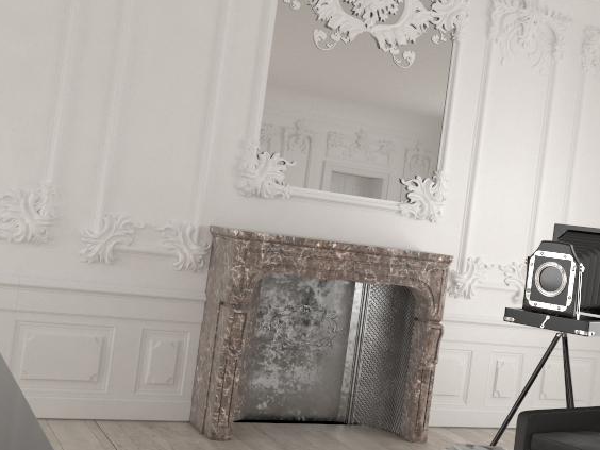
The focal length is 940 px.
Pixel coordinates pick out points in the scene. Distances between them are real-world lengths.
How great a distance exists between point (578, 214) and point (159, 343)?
3.33 metres

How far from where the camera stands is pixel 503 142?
6.79 metres

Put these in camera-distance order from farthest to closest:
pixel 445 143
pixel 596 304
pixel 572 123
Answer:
pixel 572 123 > pixel 445 143 > pixel 596 304

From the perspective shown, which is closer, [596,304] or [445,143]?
[596,304]

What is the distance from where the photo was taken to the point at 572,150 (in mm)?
7024

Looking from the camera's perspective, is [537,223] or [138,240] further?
[537,223]

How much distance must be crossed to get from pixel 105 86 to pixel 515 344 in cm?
345

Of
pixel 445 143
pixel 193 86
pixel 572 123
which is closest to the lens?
pixel 193 86

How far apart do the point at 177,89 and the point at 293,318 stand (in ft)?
5.56

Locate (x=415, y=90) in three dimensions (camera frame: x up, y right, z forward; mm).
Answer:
(934, 804, 6493)

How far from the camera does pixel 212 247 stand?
5.98 meters

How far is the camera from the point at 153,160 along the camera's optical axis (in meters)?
5.83

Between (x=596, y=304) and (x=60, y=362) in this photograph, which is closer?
(x=596, y=304)

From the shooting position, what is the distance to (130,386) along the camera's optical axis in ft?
19.2

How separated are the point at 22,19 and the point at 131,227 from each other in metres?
1.34

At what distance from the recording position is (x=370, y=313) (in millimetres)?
6480

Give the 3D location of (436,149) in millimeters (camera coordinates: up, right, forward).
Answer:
(534, 966, 6584)

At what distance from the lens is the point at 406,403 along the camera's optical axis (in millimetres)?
6204

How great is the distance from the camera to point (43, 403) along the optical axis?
5.65 meters

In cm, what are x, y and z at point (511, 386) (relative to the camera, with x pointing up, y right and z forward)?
(-121, 157, 691)

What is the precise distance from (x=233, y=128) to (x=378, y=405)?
2124 millimetres

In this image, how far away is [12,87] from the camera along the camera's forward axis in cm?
551

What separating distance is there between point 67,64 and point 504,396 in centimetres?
384
